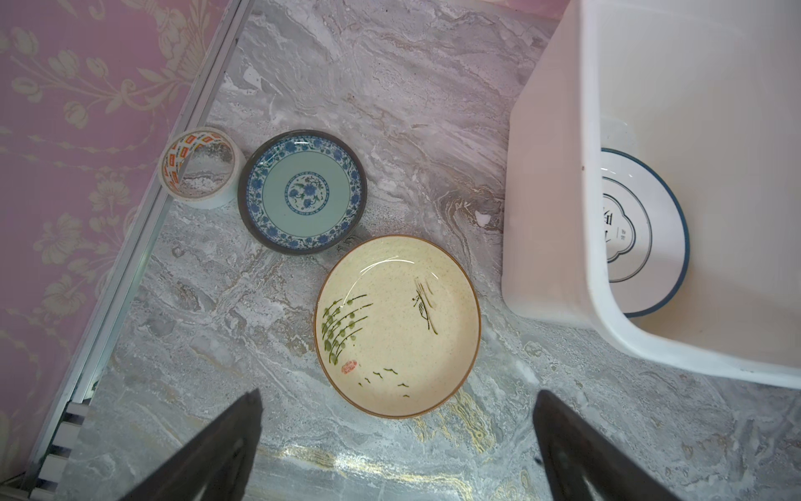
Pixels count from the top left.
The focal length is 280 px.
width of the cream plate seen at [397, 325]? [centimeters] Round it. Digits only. 18
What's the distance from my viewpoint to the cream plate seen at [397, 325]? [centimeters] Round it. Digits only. 32
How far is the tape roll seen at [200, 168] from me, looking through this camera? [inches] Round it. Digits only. 14
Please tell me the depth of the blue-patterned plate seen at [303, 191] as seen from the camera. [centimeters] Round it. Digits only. 35
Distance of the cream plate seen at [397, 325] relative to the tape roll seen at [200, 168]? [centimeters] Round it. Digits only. 30
